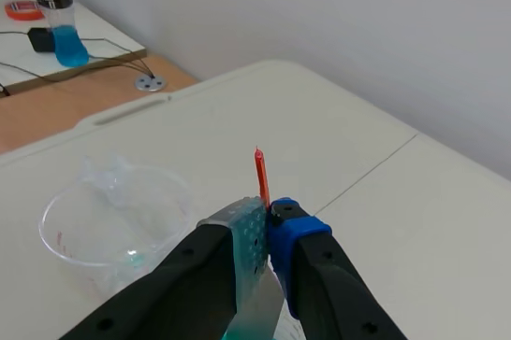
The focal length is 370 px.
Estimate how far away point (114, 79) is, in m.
0.875
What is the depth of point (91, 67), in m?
0.885
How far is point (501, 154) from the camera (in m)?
0.529
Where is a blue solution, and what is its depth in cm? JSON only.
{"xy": [70, 51], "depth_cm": 85.4}
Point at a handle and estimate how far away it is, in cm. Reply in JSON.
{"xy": [128, 108], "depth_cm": 47.0}
